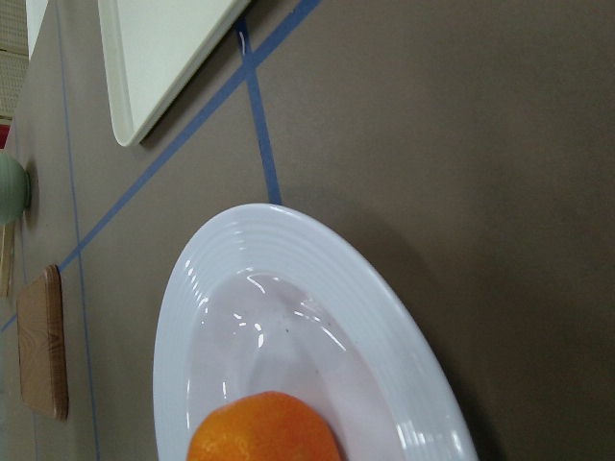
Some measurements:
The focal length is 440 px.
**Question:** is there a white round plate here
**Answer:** Yes.

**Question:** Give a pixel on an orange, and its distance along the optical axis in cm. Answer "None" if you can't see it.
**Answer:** x=264, y=426, 18.1 centimeters

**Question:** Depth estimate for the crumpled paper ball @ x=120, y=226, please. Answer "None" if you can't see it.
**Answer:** None

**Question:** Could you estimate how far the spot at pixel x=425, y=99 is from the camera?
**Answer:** Approx. 17.0 centimeters.

